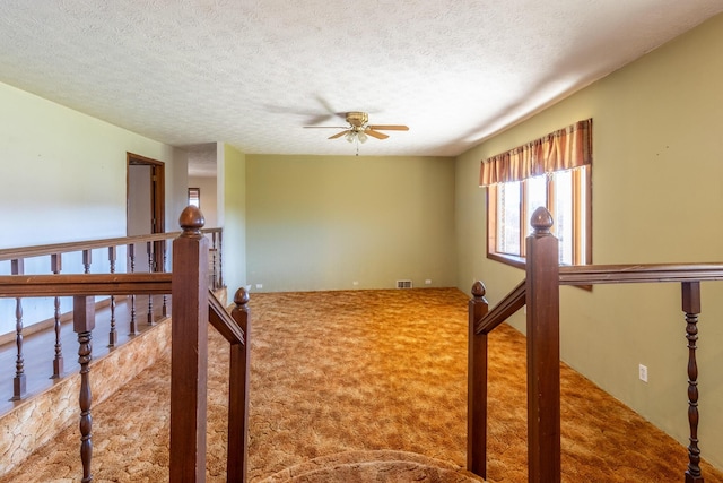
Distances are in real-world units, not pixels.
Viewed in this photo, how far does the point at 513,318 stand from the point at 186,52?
428 cm

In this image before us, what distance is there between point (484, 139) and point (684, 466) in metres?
4.15

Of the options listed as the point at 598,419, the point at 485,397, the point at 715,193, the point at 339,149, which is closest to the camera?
the point at 485,397

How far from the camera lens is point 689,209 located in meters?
2.10

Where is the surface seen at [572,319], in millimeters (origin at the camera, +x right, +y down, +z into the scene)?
(1887, 698, 3264)

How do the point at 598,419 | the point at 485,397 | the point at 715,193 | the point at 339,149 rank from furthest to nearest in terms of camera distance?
the point at 339,149 → the point at 598,419 → the point at 715,193 → the point at 485,397

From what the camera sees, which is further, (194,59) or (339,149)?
(339,149)

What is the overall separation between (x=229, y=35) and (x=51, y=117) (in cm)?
253

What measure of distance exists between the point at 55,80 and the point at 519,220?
480cm

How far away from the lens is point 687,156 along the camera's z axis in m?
2.12

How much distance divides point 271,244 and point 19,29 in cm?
446

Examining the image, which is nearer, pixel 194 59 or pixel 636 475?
pixel 636 475

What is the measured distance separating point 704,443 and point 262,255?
225 inches

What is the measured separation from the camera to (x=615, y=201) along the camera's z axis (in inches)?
107

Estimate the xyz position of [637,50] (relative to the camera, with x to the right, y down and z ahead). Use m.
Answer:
(1.77, -1.22, 2.33)

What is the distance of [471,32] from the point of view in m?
2.14

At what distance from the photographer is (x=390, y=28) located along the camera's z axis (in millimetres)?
2113

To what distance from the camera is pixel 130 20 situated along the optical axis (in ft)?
6.63

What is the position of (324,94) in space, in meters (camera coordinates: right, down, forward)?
(-0.32, -1.29, 3.20)

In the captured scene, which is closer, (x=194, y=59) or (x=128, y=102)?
(x=194, y=59)

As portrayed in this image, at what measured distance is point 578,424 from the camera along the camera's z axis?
2.34m

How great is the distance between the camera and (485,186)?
5.14 m

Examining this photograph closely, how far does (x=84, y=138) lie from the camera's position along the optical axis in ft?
12.8
